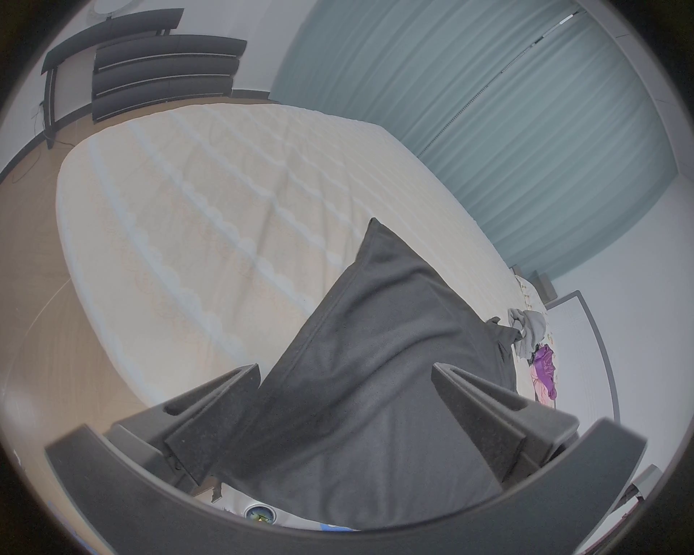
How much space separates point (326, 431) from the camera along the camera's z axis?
131 mm

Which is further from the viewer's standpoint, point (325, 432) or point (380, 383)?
point (380, 383)

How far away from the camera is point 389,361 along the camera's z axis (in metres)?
0.20

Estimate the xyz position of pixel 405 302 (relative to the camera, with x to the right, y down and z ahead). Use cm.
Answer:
(8.4, 3.5, 26.0)

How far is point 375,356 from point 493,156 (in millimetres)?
1644

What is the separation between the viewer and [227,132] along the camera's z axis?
9.41 inches

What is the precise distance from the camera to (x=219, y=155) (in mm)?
210

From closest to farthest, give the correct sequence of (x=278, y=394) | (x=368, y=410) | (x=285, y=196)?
1. (x=278, y=394)
2. (x=368, y=410)
3. (x=285, y=196)

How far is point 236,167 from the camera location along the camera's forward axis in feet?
0.71

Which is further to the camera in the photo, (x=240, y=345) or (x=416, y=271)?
(x=416, y=271)

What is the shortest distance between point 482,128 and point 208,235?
1.69m

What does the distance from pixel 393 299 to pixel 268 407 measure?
193mm

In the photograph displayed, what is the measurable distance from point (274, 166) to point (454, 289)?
43.1 centimetres

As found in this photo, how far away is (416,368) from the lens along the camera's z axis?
0.703 feet

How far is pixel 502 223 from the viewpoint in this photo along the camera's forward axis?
1.24 m

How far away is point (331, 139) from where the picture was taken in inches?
17.39

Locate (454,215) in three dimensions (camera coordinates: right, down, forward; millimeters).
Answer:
(487, -278, 749)

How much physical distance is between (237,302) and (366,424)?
0.17 m

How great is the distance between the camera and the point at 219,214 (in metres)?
0.18

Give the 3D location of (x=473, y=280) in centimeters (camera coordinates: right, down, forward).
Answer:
(37.8, 0.8, 49.2)

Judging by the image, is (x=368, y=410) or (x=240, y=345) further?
(x=368, y=410)

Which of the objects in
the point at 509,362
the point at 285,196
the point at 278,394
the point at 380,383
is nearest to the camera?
the point at 278,394

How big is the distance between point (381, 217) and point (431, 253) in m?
0.14
